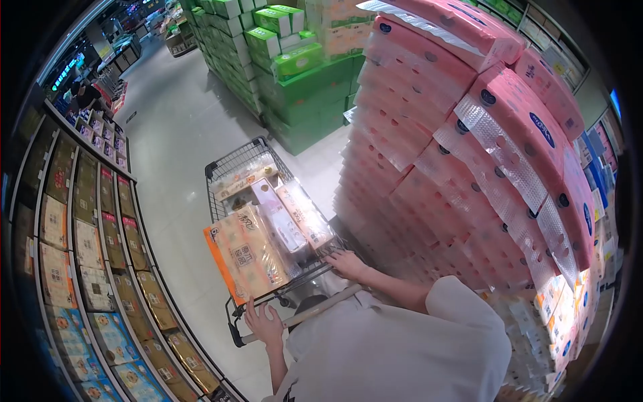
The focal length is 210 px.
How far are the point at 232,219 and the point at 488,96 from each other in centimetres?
74.9

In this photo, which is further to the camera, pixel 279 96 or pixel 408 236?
pixel 279 96

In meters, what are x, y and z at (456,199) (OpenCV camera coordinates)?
(0.326, -0.009, 0.402)

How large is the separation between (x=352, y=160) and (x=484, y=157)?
1.694 ft

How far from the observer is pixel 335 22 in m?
0.861

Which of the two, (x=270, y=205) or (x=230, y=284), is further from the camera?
(x=270, y=205)

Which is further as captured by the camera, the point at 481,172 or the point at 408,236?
the point at 408,236

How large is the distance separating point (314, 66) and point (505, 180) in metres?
1.275

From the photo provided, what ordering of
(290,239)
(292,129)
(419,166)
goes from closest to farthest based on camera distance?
(419,166)
(290,239)
(292,129)

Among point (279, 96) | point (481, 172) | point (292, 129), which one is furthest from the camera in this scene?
point (292, 129)

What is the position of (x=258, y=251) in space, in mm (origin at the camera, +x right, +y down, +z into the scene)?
(-185, 153, 621)

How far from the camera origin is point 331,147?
1763 mm

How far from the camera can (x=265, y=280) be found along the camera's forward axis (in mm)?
601

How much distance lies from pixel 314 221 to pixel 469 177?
535 millimetres

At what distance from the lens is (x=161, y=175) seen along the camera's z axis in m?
1.851

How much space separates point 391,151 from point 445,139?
0.194 metres

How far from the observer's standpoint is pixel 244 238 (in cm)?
62.8

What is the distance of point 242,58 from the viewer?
1109 mm

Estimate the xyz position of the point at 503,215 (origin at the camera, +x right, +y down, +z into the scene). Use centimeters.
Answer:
(36.8, 2.5, 28.0)

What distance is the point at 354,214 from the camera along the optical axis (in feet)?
3.607

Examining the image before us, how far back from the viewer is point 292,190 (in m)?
0.791

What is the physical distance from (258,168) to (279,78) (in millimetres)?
627

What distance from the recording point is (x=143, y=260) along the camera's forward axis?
1277 mm
